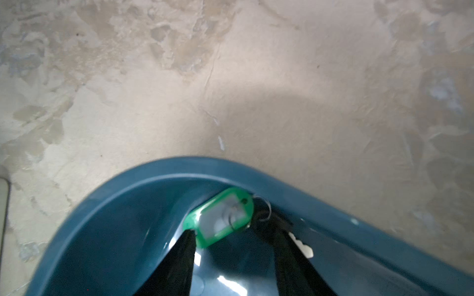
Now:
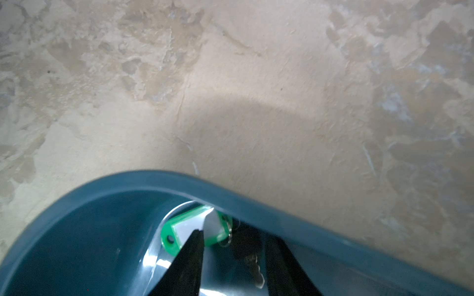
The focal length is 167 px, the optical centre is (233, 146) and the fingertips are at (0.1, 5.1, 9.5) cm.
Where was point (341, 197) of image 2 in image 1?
[372, 185]
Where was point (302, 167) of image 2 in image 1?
[333, 151]
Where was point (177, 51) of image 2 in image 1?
[208, 20]
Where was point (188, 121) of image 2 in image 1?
[217, 94]
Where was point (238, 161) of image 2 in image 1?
[265, 139]
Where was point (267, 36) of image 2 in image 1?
[307, 7]
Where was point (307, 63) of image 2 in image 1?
[349, 39]
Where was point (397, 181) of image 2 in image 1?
[437, 174]
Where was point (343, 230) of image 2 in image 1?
[371, 219]
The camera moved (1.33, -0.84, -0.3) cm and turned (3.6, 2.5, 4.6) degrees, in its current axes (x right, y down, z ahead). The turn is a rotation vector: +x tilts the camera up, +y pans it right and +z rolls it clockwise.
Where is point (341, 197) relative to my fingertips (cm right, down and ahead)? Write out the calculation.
Match in image 1: (372, 185)
Lens distortion: small
Without the rotation = (372, 185) rotated by (-3.6, -2.5, -4.6) degrees = (365, 184)
Shift in x = 365 − 341 = 24 px
Pixels from centre = 365 − 233 = 132 px
Depth = (focal length × move right − pixels from centre × move ahead) / shift = (167 × 1.33 − 132 × (-0.3)) / 24 = (222.11 − (-39.6)) / 24 = 261.71 / 24 = 10.9 cm
Right of the camera ≈ 7.0 cm
Down from the camera ≈ 3.1 cm
Offset = (right, down, depth) − fingertips = (7.0, 3.1, 10.9) − (0.1, 5.1, 9.5) = (6.9, -2.0, 1.4) cm
Between the fingers? no
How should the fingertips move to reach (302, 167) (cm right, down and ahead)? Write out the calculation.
Match in image 1: (333, 151)
Lens distortion: small
Without the rotation = (333, 151) rotated by (-3.6, -2.5, -4.6) degrees = (324, 154)
Shift in x = 324 − 302 = 22 px
Pixels from centre = 324 − 233 = 91 px
Depth = (focal length × move right − pixels from centre × move ahead) / shift = (167 × 1.33 − 91 × (-0.3)) / 22 = (222.11 − (-27.3)) / 22 = 249.41 / 22 = 11.3 cm
Right of the camera = (x − centre x) × depth / focal length = (302 − 233) × 11.3 / 167 = 4.7 cm
Down from the camera = (y − centre y) × depth / focal length = (167 − 146) × 11.3 / 167 = 1.4 cm
Offset = (right, down, depth) − fingertips = (4.7, 1.4, 11.3) − (0.1, 5.1, 9.5) = (4.6, -3.7, 1.8) cm
Between the fingers? no
